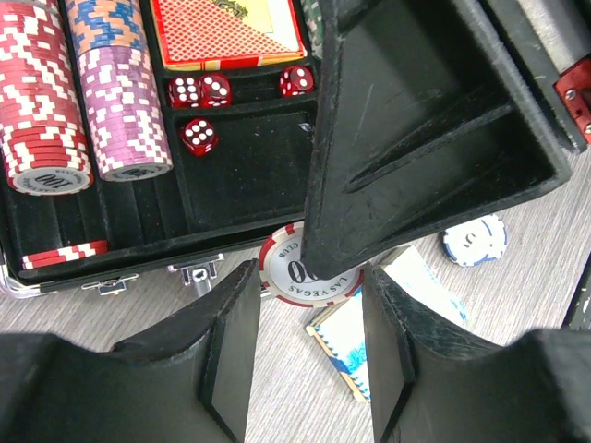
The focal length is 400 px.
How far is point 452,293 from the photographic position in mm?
306

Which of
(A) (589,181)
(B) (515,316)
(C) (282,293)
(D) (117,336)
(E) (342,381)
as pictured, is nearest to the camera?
(C) (282,293)

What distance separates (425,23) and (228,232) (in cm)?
16.4

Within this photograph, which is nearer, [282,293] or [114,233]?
[282,293]

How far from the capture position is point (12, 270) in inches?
8.28

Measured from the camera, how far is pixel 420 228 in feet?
0.369

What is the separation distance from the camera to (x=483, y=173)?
0.343ft

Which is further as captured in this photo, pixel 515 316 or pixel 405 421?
pixel 515 316

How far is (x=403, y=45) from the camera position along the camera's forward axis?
0.091 metres

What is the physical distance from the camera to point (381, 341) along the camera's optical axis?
3.65 inches

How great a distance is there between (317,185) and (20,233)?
189 mm

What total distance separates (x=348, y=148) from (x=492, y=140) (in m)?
0.037

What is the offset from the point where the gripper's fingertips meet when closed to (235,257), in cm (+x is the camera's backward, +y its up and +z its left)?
(-12.0, -0.5, 4.4)

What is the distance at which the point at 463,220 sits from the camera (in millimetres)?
105

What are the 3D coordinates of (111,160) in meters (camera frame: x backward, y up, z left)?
(-0.217, 0.033, 0.097)

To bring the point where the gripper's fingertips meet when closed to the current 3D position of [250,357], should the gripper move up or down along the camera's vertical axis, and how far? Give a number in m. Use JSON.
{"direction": "down", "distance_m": 0.022}

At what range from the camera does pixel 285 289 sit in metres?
0.152

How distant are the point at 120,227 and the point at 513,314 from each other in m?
0.300

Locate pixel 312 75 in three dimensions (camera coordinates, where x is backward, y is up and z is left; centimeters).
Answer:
(-27.4, 10.0, -1.2)

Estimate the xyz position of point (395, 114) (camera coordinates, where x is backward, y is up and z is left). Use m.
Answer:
(-0.100, 0.027, -0.025)

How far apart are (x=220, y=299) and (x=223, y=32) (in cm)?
21.0

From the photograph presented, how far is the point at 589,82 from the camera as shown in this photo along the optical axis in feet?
0.262

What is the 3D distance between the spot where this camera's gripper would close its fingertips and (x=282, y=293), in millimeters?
13

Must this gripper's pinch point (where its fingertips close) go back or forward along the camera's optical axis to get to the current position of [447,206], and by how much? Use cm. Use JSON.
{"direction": "back", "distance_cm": 4.0}

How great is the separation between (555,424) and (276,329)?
248 mm

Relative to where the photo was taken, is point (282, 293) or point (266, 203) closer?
point (282, 293)

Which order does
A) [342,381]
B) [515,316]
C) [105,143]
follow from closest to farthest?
[105,143] → [342,381] → [515,316]
